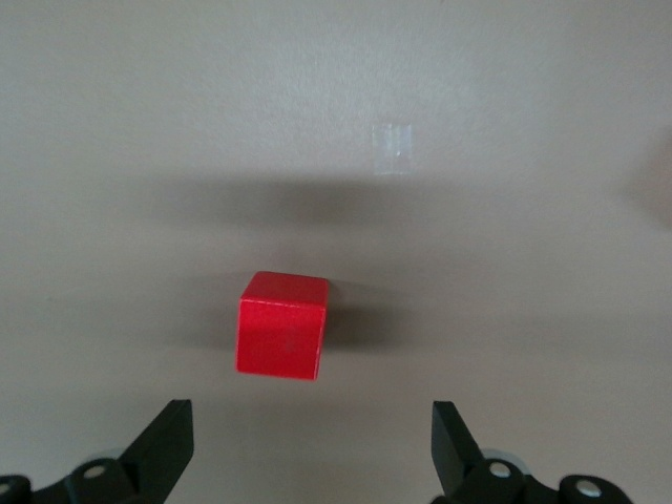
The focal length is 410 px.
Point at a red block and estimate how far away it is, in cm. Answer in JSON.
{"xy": [284, 307], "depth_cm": 23.1}
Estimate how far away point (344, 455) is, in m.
0.314
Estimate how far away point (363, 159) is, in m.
0.256
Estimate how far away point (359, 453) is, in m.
0.313
